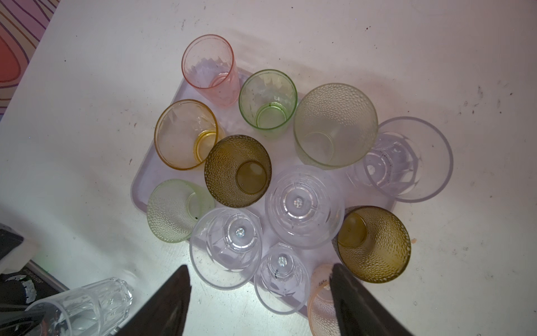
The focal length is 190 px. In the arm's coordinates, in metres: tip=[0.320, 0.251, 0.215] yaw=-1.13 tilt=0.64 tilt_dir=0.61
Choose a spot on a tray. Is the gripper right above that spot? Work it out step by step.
Tray: at (153, 173)
Going straight down, the gripper lands at: (276, 225)
Gap right in the picture ≈ -0.216 m
Gap up in the picture ≈ 0.079 m
Picture right, in the arm's axes = (cos(yaw), sin(yaw)) = (cos(-1.13), sin(-1.13)) = (0.427, -0.904)
Picture up, in the arm's axes = (-sin(yaw), cos(yaw)) = (0.904, 0.427)
Move = gap right * picture right + gap up * picture up = -0.216 * (0.427, -0.904) + 0.079 * (0.904, 0.427) = (-0.021, 0.229) m
Goal = tip + move = (0.320, 0.251) + (-0.021, 0.229) = (0.299, 0.480) m
Length of the move = sqrt((-0.021)^2 + 0.229^2) = 0.230 m
Lined up (within 0.02 m)? 0.230 >= 0.02, so no
